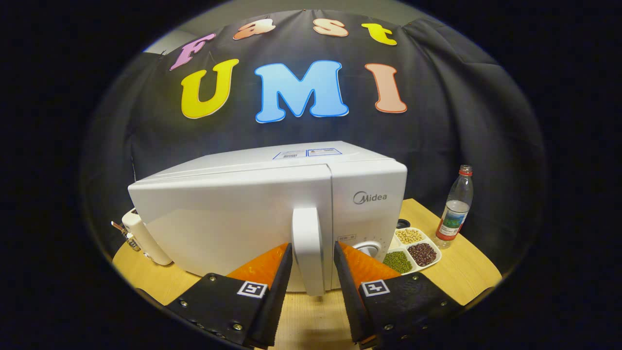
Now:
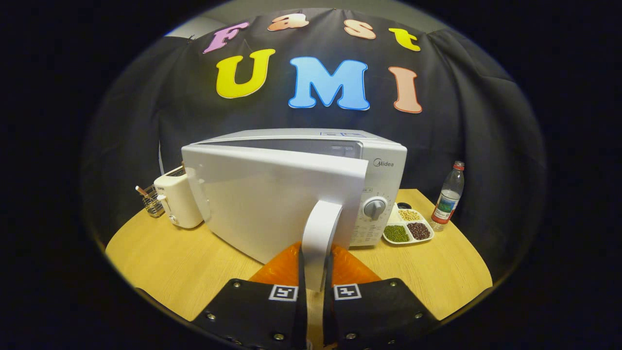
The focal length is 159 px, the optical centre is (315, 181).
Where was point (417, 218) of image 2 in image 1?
[419, 238]
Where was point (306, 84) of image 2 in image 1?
[273, 94]
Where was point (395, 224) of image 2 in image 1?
[393, 250]
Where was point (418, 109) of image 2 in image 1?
[402, 107]
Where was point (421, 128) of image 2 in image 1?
[408, 128]
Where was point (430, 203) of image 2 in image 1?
[432, 215]
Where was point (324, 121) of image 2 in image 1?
[297, 134]
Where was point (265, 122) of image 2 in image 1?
[233, 141]
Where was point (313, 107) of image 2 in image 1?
[282, 119]
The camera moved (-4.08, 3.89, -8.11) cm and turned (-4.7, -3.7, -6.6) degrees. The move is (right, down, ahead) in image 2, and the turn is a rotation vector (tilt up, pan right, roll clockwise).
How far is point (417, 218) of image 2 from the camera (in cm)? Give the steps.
Same point in image 1: (419, 238)
Lens distortion: too large to triangulate
Depth by eye ~ 37.1 cm
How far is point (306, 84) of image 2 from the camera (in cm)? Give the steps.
Same point in image 1: (273, 94)
Lens distortion: too large to triangulate
Depth by eye ~ 55.7 cm
